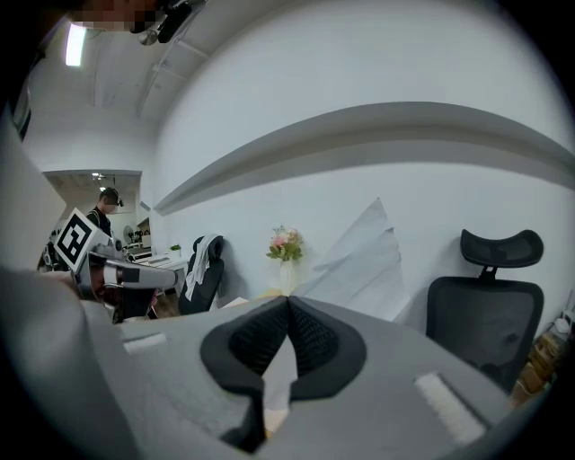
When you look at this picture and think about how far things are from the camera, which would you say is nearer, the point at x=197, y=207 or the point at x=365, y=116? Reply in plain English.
Pretty sure it's the point at x=365, y=116.
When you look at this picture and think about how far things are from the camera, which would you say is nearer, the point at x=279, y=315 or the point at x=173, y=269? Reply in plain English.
Pretty sure it's the point at x=279, y=315.
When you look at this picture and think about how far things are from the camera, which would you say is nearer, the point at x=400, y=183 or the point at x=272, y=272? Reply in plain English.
Pretty sure it's the point at x=400, y=183.
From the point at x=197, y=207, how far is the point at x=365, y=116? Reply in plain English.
That's roughly 1426 mm.
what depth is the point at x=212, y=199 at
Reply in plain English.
The point at x=212, y=199 sits about 1016 mm away.
